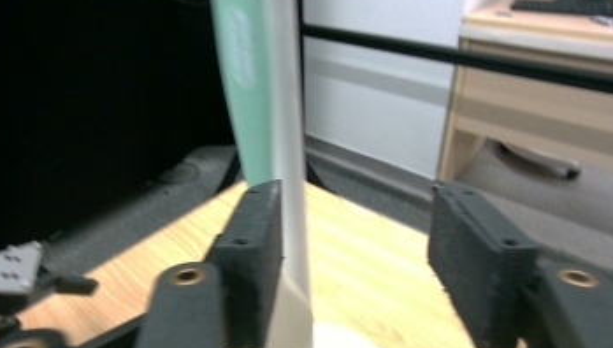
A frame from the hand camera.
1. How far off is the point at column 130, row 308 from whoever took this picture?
About 1.7 ft from the camera.
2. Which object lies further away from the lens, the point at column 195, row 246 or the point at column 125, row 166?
The point at column 125, row 166 sits farther back.
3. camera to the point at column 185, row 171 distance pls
The point at column 185, row 171 sits about 6.5 ft away.
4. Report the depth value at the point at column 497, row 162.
Maybe 6.3 ft.
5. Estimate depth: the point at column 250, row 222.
Somewhere near 0.3 ft.
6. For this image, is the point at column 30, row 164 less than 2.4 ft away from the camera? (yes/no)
No.
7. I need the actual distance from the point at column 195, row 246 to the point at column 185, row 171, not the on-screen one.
They're about 4.7 ft apart.
